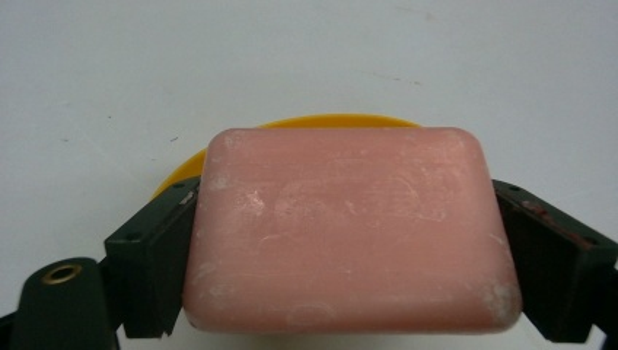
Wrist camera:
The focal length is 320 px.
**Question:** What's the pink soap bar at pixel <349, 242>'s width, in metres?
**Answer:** 0.049 metres

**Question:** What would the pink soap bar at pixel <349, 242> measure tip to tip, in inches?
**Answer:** 2.9 inches

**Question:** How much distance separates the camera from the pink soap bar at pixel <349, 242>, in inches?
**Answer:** 2.8 inches

